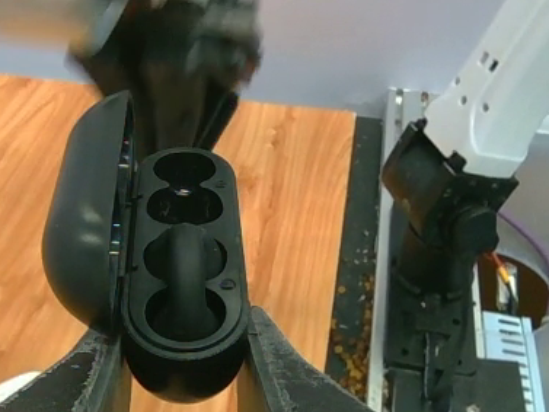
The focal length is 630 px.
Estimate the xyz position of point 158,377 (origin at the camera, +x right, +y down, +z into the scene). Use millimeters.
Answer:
(-21, 31, 110)

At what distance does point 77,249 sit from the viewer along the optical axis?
0.103m

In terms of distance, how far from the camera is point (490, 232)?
1.621 ft

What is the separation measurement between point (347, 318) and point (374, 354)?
0.156 feet

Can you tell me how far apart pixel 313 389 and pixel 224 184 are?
0.062 metres

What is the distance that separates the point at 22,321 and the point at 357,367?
286mm

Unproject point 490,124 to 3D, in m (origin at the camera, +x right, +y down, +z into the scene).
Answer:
(0.141, -0.053, 0.443)

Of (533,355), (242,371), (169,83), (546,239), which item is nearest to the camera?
(242,371)

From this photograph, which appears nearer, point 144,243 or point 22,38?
point 144,243

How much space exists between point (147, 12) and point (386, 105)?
584 mm

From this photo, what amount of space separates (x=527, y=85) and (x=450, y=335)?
0.209m

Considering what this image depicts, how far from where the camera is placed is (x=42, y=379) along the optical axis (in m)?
0.093

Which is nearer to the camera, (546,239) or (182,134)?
(182,134)

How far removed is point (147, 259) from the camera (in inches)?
4.88

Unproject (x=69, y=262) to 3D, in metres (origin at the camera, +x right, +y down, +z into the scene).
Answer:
(-0.035, 0.010, 0.102)

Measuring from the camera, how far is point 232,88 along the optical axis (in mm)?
305

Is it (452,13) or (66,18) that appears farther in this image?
(452,13)

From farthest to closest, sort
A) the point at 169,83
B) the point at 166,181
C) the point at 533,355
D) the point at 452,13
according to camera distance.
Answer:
the point at 452,13, the point at 533,355, the point at 169,83, the point at 166,181

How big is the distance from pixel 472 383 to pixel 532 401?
4.4 centimetres

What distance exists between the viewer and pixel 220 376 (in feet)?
0.371

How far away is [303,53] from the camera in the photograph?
800mm

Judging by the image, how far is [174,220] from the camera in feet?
0.468

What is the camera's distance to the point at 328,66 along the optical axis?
0.808m
